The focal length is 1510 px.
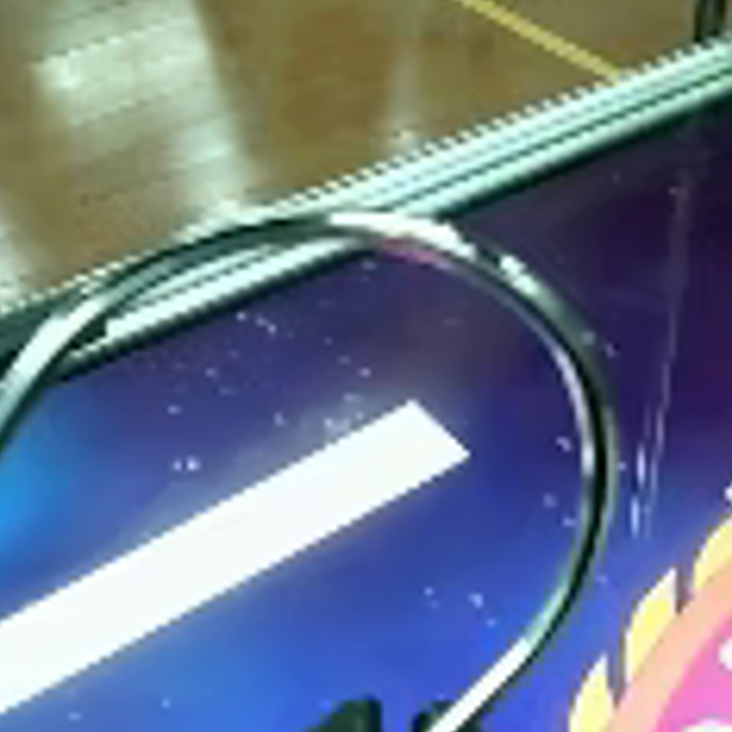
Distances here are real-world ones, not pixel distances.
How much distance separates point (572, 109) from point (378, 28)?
1736 millimetres

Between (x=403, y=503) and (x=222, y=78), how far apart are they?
1969mm

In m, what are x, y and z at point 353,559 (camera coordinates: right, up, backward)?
(-0.006, -0.097, -0.747)

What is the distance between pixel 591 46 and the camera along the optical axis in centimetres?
269.0

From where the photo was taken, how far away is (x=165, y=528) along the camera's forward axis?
771mm

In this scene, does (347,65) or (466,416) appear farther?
(347,65)

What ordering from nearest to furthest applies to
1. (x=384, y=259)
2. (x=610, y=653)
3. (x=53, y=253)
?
1. (x=610, y=653)
2. (x=384, y=259)
3. (x=53, y=253)

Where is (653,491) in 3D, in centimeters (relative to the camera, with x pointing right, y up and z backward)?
(15.0, -6.5, -78.1)

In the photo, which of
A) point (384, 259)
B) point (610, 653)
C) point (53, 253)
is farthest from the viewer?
point (53, 253)

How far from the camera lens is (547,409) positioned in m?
0.838

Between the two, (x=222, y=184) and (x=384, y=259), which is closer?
(x=384, y=259)

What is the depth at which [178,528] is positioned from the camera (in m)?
0.771

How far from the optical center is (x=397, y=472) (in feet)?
2.624

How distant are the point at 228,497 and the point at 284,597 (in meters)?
0.082

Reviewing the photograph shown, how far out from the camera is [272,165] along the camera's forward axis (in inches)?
94.22

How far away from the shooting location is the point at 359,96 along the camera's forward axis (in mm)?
2573

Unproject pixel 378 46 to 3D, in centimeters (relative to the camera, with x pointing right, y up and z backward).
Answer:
(2.1, 56.2, -272.0)

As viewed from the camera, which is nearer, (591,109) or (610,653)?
(610,653)

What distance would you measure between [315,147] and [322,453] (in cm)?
167.1

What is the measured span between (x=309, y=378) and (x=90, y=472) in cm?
14.0

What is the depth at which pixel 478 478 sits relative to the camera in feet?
2.604

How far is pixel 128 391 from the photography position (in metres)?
0.866

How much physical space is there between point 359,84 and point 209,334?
1.761 metres
